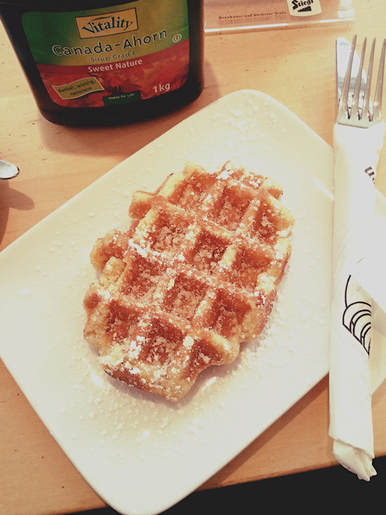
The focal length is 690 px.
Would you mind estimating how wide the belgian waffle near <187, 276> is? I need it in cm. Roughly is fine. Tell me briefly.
The belgian waffle near <187, 276> measures 9 centimeters across.

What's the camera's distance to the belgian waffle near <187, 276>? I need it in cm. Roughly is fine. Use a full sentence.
The estimated depth of the belgian waffle near <187, 276> from the camera is 34 centimeters.

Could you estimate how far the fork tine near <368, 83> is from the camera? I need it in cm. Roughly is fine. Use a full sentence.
Along the camera's viewing axis, the fork tine near <368, 83> is 40 centimeters out.

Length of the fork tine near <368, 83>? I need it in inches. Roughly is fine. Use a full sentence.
Measured end to end, the fork tine near <368, 83> is approximately 2 inches.

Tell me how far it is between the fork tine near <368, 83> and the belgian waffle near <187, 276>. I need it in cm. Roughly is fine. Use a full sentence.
The fork tine near <368, 83> and the belgian waffle near <187, 276> sit about 16 centimeters from each other.

